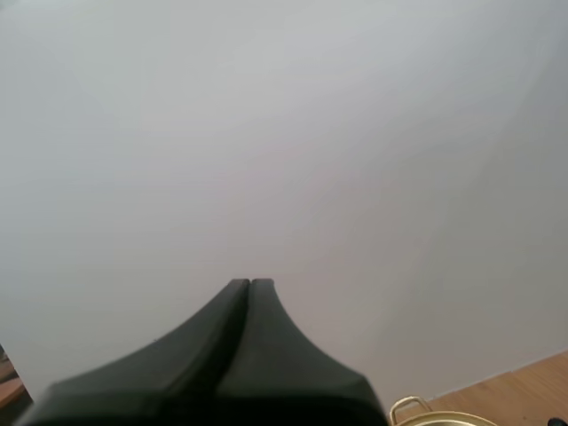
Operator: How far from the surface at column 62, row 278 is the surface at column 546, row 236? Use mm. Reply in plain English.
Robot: The vector from the surface at column 546, row 236 to the surface at column 62, row 278 has a length of 751 mm.
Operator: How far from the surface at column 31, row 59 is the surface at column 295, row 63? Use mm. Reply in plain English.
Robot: The vector from the surface at column 295, row 63 to the surface at column 31, row 59 has a length of 380 mm.
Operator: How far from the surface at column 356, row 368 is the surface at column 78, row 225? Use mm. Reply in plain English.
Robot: The vector from the surface at column 78, row 225 to the surface at column 356, row 368 has a length of 486 mm.
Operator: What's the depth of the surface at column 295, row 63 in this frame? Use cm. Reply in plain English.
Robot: The z-distance from the camera to the surface at column 295, row 63 is 49.8 cm.
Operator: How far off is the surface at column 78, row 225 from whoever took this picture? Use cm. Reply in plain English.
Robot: The distance from the camera to the surface at column 78, row 225 is 51.9 cm.
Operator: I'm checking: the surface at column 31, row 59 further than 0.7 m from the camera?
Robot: no
